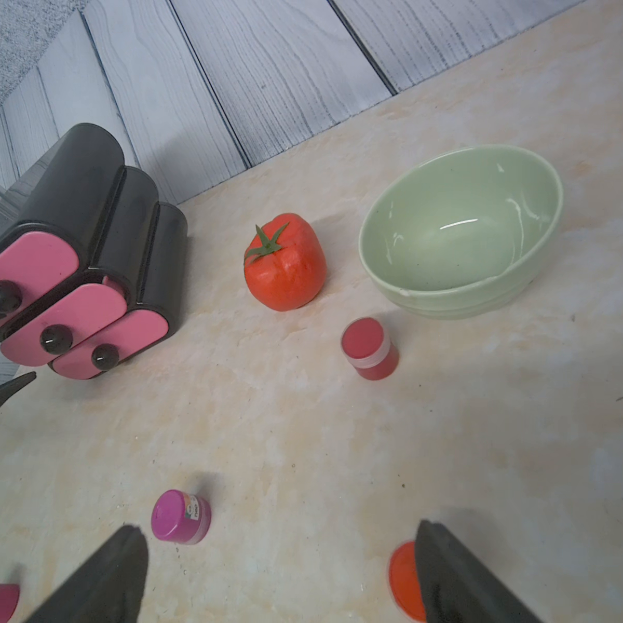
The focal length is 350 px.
**Need the vertical delta between the gripper's pointing axis and the orange can at <402, 583> in gripper coordinates.
A. 8.5 cm down B. 8.5 cm up**
A

**Relative to the TCP, is the orange can at <402, 583> off to the right?
A. Yes B. No**
A

**Is the magenta can at <181, 518> sitting left or right of the fingertips?
A. right B. left**
B

**Give the along-axis distance from the fingertip plane to the magenta can at <181, 518>.
A. 15.7 cm B. 4.6 cm C. 10.4 cm D. 6.9 cm**
C

